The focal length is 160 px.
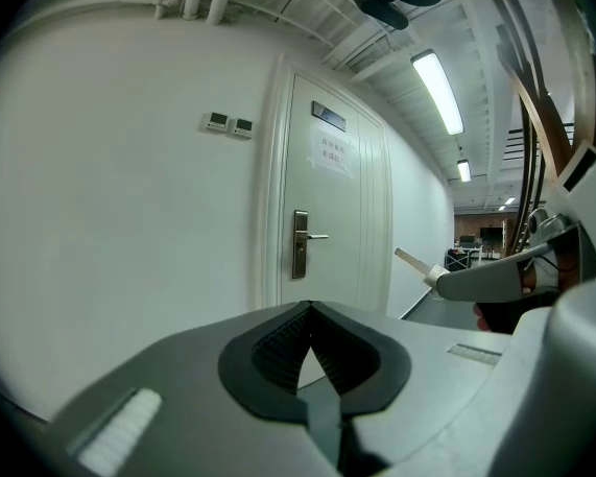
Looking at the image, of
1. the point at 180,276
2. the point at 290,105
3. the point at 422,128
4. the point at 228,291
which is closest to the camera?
the point at 180,276

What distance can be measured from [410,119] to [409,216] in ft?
4.398

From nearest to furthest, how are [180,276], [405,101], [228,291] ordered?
[180,276] → [228,291] → [405,101]

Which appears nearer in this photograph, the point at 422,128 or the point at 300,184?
the point at 300,184

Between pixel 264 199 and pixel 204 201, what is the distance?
234 mm

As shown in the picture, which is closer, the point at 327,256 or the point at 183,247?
the point at 183,247

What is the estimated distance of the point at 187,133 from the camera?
0.457 m

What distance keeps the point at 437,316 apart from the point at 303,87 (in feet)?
8.446

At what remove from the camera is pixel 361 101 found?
0.941 m

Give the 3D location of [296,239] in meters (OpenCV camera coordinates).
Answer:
(-0.005, 0.005, 0.736)

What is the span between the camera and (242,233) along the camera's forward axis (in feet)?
1.999

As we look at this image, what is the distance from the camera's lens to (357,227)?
961 millimetres

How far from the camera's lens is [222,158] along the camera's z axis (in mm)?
541

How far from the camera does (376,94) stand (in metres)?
1.098

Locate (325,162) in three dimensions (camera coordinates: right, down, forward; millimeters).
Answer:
(147, -422, 802)

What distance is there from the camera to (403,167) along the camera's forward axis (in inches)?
52.54

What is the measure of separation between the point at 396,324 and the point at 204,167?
67.0 cm

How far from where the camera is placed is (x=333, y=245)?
34.03 inches

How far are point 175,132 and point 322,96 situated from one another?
854 millimetres

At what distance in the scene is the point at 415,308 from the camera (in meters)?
1.656

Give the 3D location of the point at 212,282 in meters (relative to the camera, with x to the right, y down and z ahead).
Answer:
(-0.325, 0.169, 0.561)

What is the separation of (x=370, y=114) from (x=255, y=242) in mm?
1335

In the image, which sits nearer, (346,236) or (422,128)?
(346,236)
